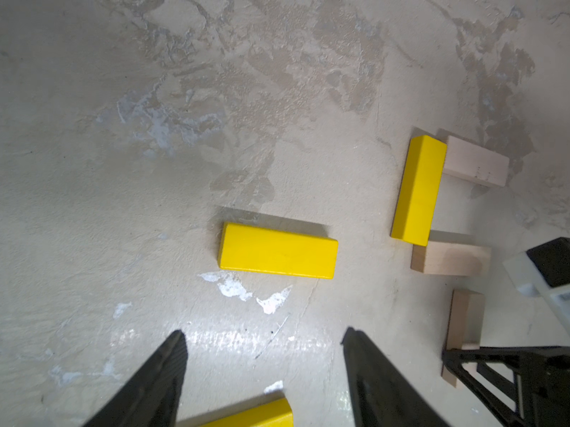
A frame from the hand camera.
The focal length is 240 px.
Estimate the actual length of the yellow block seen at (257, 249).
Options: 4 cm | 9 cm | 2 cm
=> 9 cm
